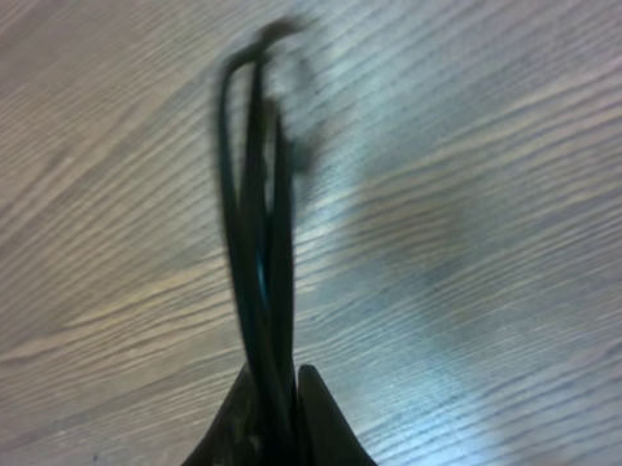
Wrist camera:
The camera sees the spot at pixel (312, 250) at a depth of 0.29 m.
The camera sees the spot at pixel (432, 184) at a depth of 0.27 m.
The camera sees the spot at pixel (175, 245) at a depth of 0.31 m.
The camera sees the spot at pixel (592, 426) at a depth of 0.29 m.
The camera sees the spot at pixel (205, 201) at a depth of 0.30 m.
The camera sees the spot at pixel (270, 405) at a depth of 0.07 m.
